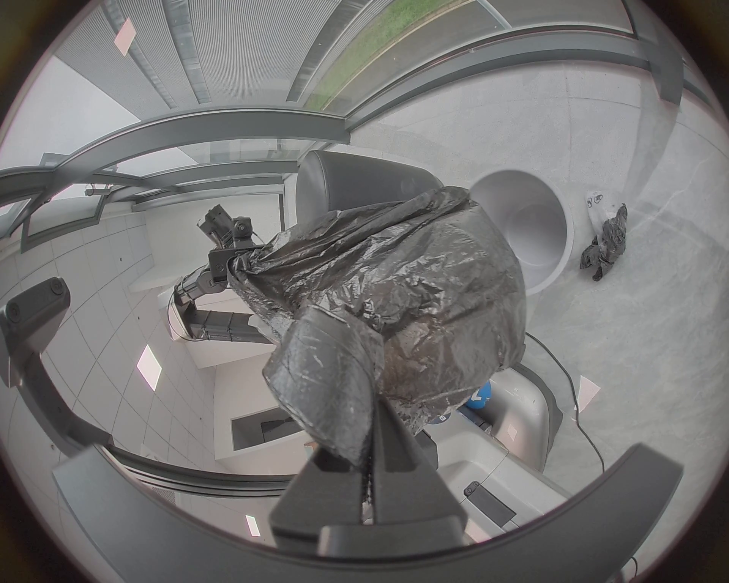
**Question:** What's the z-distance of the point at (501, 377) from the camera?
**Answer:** 0.339 m

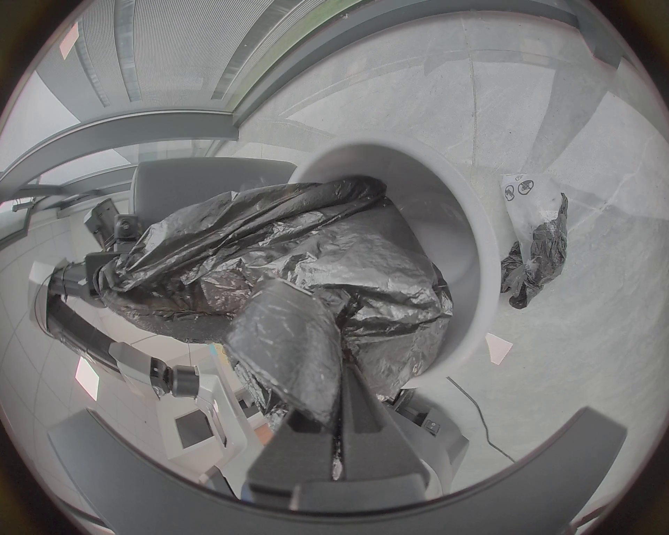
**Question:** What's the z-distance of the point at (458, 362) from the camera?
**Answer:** 0.099 m

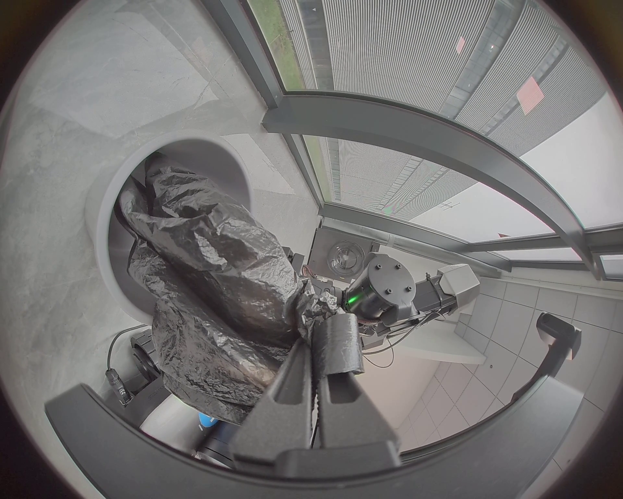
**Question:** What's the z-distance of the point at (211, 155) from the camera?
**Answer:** 0.159 m

